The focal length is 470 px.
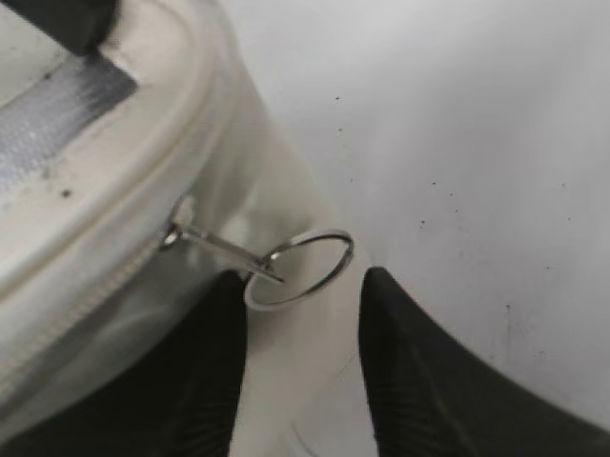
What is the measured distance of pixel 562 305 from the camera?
151 mm

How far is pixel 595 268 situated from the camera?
0.15 meters

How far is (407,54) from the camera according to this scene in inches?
8.21

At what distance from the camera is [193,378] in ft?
0.24

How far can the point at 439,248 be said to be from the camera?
17.1 cm

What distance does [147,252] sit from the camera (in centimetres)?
7.9

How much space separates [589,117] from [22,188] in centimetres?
17.7

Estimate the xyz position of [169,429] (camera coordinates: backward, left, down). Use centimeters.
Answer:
(-6.0, 1.8, 2.8)

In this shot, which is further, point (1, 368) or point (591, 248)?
point (591, 248)

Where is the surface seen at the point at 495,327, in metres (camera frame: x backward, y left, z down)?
(-0.155, -0.062, 0.039)

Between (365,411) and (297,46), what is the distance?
16.9cm

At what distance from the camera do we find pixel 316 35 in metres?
0.23

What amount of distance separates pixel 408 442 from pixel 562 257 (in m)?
0.11

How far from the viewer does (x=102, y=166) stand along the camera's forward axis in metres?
0.07

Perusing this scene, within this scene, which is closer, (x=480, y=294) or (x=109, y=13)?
(x=109, y=13)

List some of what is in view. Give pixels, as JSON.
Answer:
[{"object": "zipper", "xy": [276, 262]}]
